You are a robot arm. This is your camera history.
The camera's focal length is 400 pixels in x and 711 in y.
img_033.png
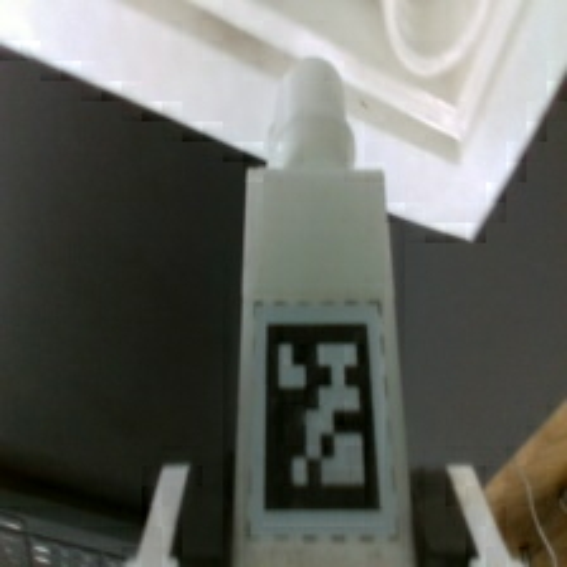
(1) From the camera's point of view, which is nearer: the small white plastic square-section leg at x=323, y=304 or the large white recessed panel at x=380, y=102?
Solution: That's the small white plastic square-section leg.
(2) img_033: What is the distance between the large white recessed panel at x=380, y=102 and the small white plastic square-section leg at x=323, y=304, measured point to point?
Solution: They're about 82 millimetres apart.
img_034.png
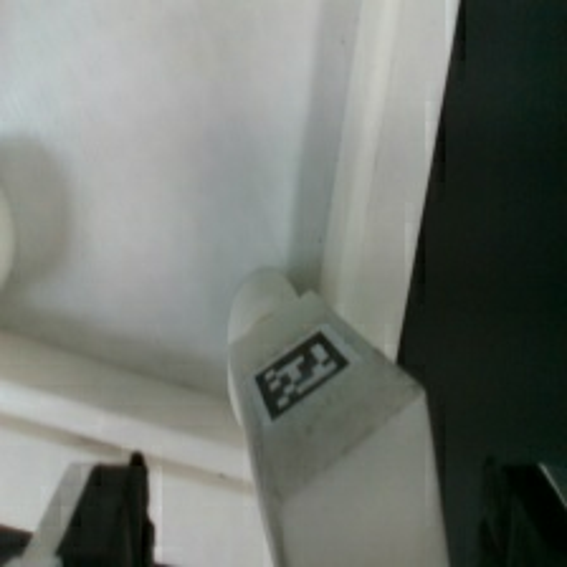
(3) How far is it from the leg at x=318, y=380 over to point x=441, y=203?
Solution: My estimate is 104 millimetres.
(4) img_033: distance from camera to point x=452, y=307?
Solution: Roughly 232 millimetres.
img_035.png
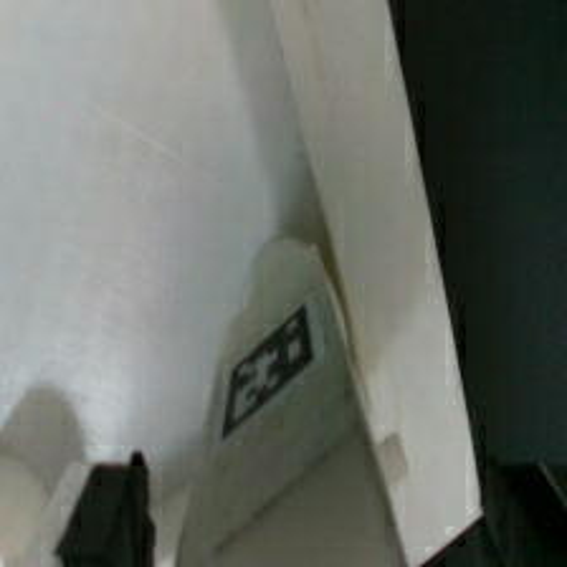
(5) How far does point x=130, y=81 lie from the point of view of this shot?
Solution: I'd estimate 129 millimetres.
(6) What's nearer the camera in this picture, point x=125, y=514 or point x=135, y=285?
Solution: That would be point x=125, y=514.
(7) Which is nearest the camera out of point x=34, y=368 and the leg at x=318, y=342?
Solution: The leg at x=318, y=342, by the look of it.
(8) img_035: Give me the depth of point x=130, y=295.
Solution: Point x=130, y=295 sits about 139 millimetres away.
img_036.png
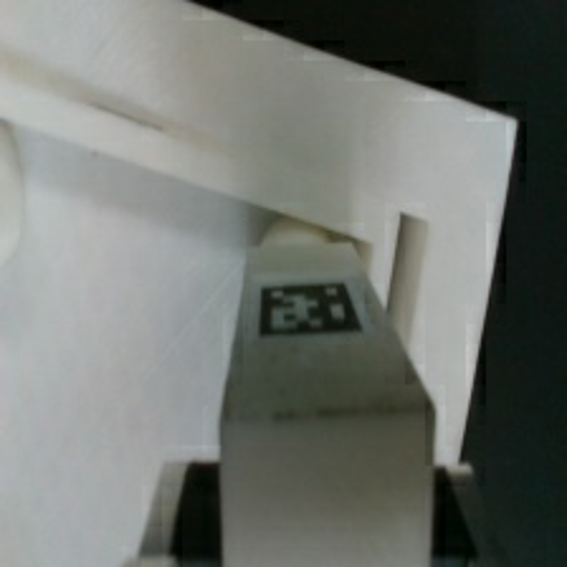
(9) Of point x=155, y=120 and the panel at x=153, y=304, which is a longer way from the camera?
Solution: The panel at x=153, y=304 is the farther one.
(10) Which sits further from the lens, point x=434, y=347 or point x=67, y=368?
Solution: Point x=67, y=368.
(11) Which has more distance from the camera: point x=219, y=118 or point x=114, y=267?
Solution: Point x=114, y=267 is further.
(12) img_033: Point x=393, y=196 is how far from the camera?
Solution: Estimated at 159 millimetres.
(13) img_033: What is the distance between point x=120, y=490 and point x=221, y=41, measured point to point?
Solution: Somewhere around 284 millimetres.
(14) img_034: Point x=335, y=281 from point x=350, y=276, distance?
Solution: It comes to 6 millimetres.
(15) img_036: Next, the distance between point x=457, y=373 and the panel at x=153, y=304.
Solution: Just about 105 millimetres.
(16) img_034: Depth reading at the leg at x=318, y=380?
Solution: Somewhere near 94 millimetres.
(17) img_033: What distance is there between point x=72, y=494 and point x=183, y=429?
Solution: That's roughly 128 millimetres.
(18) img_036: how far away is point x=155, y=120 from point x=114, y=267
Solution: Somewhere around 46 millimetres.
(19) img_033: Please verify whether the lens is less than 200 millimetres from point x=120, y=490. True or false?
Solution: false
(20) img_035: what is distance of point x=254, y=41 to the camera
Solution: 129 millimetres, roughly.
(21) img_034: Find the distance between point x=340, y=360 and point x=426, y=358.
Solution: My estimate is 100 millimetres.
